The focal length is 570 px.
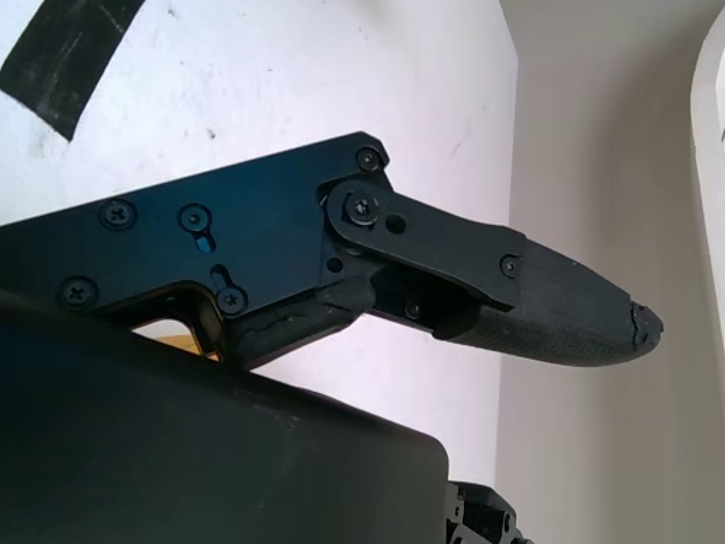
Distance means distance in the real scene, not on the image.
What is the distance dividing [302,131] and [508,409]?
47.4 cm

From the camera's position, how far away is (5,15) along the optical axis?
20.7cm

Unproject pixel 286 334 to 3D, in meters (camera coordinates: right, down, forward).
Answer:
(-0.011, 0.009, 0.084)

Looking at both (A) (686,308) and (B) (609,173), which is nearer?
(A) (686,308)

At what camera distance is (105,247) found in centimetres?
7.7

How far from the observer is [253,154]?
12.70 inches

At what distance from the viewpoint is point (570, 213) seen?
0.809 metres

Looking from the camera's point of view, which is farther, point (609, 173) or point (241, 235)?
point (609, 173)

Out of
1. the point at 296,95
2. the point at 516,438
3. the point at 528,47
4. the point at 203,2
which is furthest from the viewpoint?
the point at 528,47

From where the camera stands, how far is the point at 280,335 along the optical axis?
3.30 inches

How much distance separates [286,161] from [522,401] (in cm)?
66.6

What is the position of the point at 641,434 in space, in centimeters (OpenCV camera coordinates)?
(32.4, 18.9, 63.3)

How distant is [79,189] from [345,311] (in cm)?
17.6

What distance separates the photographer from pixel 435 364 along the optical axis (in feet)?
1.715

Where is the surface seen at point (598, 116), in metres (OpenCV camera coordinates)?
(0.360, -0.237, 0.860)

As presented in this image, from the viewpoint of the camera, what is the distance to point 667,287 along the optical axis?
0.702 m

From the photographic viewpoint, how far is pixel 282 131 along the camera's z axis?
349 millimetres

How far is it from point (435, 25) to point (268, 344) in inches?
23.30

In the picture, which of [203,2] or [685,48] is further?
[685,48]

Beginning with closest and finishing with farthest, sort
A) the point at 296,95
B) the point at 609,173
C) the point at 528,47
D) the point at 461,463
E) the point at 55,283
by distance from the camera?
1. the point at 55,283
2. the point at 296,95
3. the point at 461,463
4. the point at 609,173
5. the point at 528,47

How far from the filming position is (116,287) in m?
0.076

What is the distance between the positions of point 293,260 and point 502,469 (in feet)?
2.135

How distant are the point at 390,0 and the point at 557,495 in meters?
0.547
